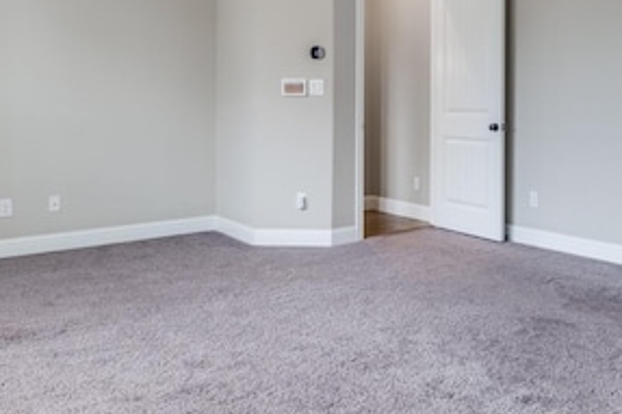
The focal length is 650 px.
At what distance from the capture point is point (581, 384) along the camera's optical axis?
8.23 ft

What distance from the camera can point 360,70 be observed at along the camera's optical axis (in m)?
5.14

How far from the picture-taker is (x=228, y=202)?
572 cm

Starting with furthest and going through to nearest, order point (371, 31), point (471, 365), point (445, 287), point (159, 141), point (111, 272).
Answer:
point (371, 31) > point (159, 141) > point (111, 272) > point (445, 287) > point (471, 365)

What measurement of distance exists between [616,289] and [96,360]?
2749mm

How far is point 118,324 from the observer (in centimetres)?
360

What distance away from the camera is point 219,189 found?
587 centimetres

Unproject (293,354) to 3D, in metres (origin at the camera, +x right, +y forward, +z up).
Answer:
(-0.05, 3.05, -0.63)

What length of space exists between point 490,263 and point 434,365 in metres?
1.81

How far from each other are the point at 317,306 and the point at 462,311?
2.59 feet

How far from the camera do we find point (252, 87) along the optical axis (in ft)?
17.3

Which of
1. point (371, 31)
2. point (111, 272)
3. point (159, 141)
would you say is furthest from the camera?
point (371, 31)

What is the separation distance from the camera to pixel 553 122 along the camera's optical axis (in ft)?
15.2

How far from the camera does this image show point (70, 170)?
5.31 metres

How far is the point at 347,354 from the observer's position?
3.01 metres

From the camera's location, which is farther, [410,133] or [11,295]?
[410,133]

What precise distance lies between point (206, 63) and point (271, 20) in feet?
2.97

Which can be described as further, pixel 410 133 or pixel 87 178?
pixel 410 133

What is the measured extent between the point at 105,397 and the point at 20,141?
116 inches

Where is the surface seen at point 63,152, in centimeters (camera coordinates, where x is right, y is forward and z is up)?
(-177, 526, 44)

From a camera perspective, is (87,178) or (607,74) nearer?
(607,74)

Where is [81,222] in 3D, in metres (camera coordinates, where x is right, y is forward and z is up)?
(-1.67, 5.41, -0.08)

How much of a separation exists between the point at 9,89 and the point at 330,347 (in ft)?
10.7
